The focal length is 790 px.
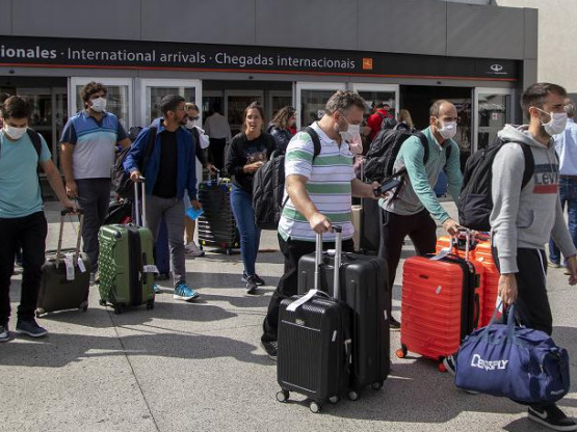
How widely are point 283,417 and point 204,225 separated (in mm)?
5559

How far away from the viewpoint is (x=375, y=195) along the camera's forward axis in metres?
5.15

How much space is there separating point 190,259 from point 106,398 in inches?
183

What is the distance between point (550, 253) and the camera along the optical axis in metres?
9.03

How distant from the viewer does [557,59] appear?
73.5 ft

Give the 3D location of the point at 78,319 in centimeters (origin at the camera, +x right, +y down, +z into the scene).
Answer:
(-175, 86, 655)

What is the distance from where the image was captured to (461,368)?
4117 millimetres

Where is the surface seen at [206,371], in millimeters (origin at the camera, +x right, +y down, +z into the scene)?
(-545, 1032, 5235)

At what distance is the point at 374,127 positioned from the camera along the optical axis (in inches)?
537

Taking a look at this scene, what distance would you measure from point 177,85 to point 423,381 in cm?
1023

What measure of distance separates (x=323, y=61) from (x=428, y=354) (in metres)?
11.0

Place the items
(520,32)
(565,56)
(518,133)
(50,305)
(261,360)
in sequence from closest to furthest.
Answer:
(518,133) → (261,360) → (50,305) → (520,32) → (565,56)

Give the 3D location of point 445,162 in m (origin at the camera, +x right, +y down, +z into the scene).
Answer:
(1.19, -0.41, 5.97)

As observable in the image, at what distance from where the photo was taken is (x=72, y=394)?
15.7ft

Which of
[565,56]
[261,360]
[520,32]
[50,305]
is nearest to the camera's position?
[261,360]

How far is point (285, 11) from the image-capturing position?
592 inches

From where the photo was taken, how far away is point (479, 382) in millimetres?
4038

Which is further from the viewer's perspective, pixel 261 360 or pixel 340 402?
pixel 261 360

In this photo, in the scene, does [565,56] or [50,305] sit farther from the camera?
[565,56]

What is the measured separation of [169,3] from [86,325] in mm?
8982

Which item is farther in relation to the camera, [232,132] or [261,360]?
[232,132]

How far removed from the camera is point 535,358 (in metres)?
3.93

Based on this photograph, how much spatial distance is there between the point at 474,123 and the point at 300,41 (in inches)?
179
